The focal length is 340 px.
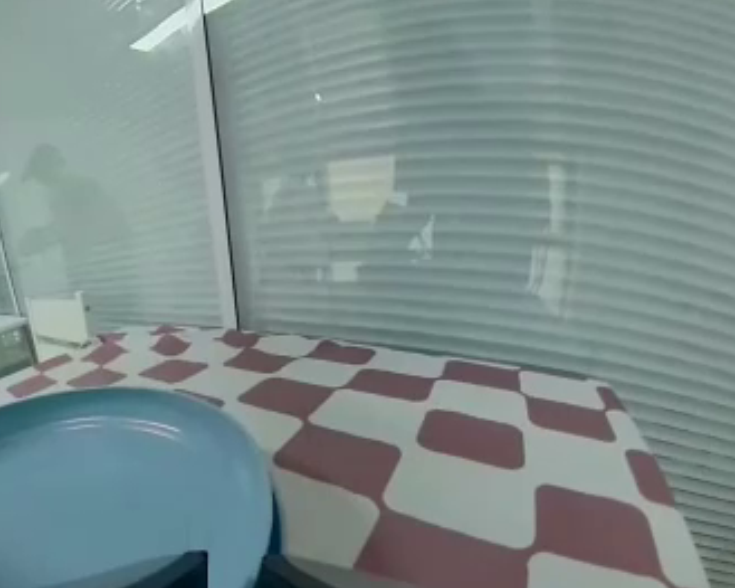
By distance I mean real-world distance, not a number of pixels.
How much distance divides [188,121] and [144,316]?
404 millimetres

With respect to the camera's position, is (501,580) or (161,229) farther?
(161,229)

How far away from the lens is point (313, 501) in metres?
0.182

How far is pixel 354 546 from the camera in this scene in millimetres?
151

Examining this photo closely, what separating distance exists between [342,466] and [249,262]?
401mm

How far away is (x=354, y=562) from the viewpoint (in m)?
0.141

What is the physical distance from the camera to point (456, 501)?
0.195 m

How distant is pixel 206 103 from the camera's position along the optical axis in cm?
49.1

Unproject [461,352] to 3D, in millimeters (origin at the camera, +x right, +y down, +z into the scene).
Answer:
(127, 73, 470)

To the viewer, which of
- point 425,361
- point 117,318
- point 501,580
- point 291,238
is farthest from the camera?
point 117,318

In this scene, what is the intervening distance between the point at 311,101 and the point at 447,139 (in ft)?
0.608

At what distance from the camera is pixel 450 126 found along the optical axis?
43.2cm

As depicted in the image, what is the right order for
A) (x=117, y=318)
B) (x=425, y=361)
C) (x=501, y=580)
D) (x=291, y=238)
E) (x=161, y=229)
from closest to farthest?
(x=501, y=580), (x=425, y=361), (x=291, y=238), (x=161, y=229), (x=117, y=318)

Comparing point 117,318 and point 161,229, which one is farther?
point 117,318

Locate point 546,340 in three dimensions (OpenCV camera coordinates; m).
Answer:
(0.227, 0.048, 0.438)

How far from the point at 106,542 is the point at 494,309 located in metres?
0.461

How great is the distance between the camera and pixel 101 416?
6.16 inches

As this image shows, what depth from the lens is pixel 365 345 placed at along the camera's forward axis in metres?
0.488

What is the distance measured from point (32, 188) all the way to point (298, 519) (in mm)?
1125

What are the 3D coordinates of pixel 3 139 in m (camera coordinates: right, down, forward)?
(-1.065, -0.617, 0.694)

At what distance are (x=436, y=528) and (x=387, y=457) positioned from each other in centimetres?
7.2

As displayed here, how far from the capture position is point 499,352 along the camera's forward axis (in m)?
0.455

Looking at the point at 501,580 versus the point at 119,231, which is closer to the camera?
the point at 501,580
